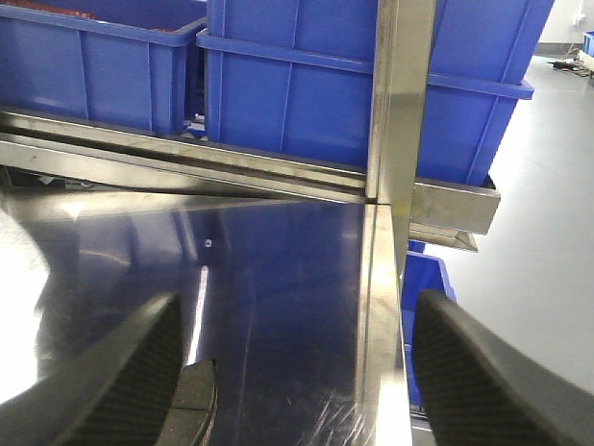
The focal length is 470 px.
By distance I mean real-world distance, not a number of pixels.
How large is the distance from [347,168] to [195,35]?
308 millimetres

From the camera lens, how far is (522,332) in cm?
166.5

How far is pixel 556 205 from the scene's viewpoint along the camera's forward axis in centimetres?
241.1

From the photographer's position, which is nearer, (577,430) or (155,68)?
(577,430)

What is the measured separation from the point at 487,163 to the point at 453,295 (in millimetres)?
715

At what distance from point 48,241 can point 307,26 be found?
441 millimetres

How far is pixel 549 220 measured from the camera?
2286 mm

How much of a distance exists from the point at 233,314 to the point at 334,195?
0.945 feet

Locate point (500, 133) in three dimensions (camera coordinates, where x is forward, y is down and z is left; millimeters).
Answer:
(694, -132, -298)

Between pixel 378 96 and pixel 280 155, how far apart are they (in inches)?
7.74

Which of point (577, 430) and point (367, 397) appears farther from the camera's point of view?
point (367, 397)

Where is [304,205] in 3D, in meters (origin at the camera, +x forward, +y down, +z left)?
(0.677, -0.026, -0.011)

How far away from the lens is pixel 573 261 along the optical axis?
6.577 ft

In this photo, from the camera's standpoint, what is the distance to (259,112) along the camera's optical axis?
728mm

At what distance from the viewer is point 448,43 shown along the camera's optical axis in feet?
2.120

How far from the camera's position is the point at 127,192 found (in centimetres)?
70.1

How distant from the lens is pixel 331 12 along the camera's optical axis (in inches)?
25.28

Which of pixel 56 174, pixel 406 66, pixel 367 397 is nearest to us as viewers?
pixel 367 397

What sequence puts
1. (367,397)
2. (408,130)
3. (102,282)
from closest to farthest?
(367,397) → (102,282) → (408,130)

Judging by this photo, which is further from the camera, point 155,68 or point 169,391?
point 155,68

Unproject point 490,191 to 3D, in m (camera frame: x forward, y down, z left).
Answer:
(0.715, -0.047, -0.291)

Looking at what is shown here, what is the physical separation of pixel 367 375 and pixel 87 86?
1.929 ft

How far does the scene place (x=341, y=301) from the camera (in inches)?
19.68
